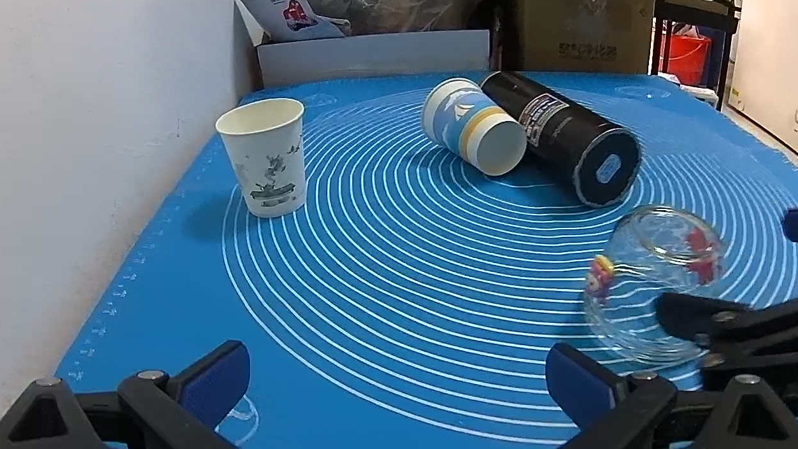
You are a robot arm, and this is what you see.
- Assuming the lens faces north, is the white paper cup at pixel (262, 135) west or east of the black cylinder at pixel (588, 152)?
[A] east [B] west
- B
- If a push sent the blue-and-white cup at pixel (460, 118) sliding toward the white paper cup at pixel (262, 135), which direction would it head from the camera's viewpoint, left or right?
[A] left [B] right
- A
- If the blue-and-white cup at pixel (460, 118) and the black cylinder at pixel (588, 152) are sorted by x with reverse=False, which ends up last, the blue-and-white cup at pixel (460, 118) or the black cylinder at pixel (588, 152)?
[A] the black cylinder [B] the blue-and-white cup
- A
